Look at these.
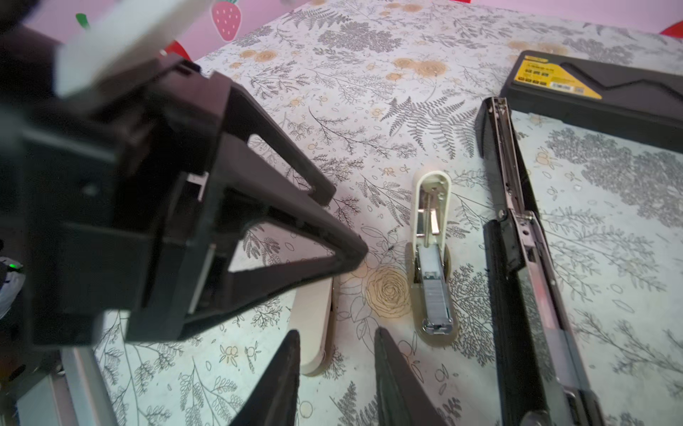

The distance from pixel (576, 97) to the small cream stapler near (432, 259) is twenty-four centimetres.
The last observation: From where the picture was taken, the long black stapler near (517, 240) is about seventeen centimetres away.
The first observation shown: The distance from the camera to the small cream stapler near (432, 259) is seventeen centimetres.
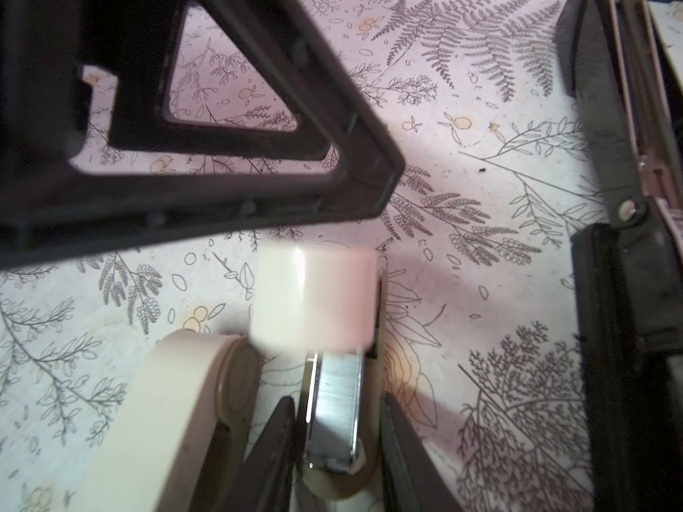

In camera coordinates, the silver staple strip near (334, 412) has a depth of eight centimetres.
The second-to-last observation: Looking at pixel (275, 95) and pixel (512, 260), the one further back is pixel (275, 95).
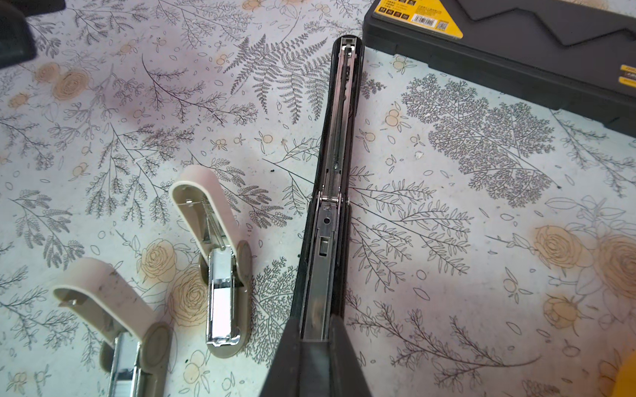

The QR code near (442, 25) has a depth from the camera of twenty-one centimetres.
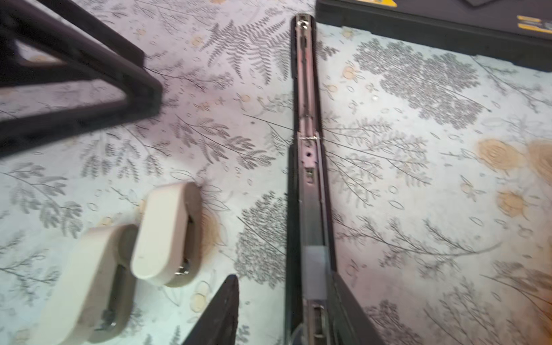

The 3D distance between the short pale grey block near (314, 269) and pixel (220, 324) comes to seven centimetres.
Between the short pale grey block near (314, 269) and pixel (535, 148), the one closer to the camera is the short pale grey block near (314, 269).
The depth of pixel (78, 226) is nineteen centimetres.
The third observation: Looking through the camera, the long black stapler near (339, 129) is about eighteen centimetres away.
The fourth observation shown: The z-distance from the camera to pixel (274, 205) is eighteen centimetres.
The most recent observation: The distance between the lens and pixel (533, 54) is twenty centimetres.
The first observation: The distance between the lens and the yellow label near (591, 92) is twenty-five centimetres.
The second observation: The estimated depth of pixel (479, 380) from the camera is ten centimetres.
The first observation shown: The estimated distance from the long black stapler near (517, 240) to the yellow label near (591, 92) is twenty-one centimetres.
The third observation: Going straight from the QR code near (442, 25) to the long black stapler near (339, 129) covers thirteen centimetres.
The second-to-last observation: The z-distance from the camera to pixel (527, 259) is seventeen centimetres.
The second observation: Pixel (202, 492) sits nine centimetres from the camera.
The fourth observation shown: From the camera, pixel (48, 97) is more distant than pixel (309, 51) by five centimetres.
